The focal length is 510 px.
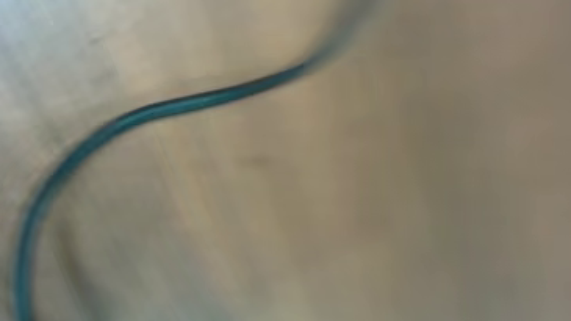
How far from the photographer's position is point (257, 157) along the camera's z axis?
0.717 feet

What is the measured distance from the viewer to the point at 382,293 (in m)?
0.27

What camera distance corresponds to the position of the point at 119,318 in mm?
201

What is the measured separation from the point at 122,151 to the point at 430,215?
16.6 centimetres

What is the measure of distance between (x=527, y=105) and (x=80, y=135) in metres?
0.24

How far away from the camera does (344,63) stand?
0.23 m

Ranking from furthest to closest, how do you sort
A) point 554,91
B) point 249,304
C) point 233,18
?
point 554,91
point 249,304
point 233,18

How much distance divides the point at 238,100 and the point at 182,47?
0.102ft

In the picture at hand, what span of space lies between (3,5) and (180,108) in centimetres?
6.8

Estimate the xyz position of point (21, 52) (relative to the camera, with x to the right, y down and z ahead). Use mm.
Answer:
(-89, -36, 169)

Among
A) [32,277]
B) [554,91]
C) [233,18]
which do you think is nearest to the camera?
[32,277]

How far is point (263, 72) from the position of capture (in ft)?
0.70

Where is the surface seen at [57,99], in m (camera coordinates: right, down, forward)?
(-0.080, -0.021, 0.176)

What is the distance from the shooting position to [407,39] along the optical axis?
0.804 ft

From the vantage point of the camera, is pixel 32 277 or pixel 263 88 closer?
pixel 32 277

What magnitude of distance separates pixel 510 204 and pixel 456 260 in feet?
0.16

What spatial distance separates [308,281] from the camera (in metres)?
0.24

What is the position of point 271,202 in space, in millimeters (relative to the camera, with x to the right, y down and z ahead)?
(-7, 19, 226)

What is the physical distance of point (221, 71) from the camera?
0.669 ft

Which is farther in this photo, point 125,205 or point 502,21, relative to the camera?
point 502,21

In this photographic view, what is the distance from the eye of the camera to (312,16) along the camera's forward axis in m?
0.22

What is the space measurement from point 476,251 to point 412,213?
0.194ft
